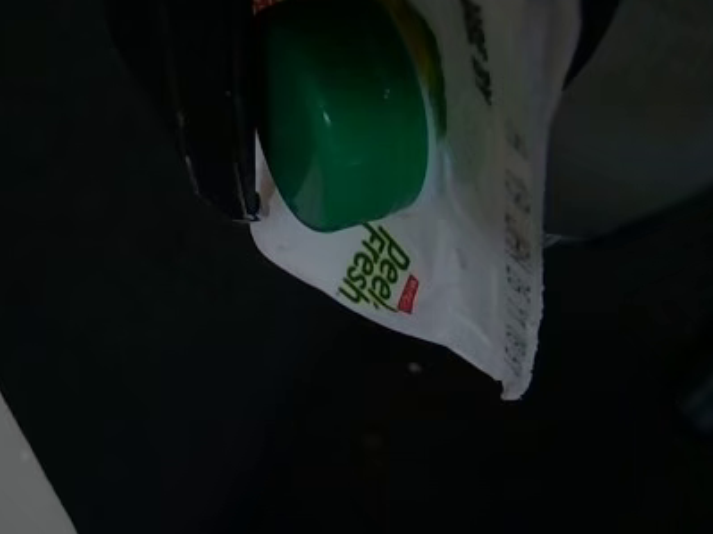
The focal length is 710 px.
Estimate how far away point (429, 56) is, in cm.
7.2
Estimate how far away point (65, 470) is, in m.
0.685
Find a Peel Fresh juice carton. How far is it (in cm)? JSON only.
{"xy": [419, 190], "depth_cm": 8.3}
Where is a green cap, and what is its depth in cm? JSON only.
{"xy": [345, 108], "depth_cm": 7.2}
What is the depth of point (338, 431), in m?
0.651
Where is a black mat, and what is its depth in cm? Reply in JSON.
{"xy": [152, 386], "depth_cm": 67.9}
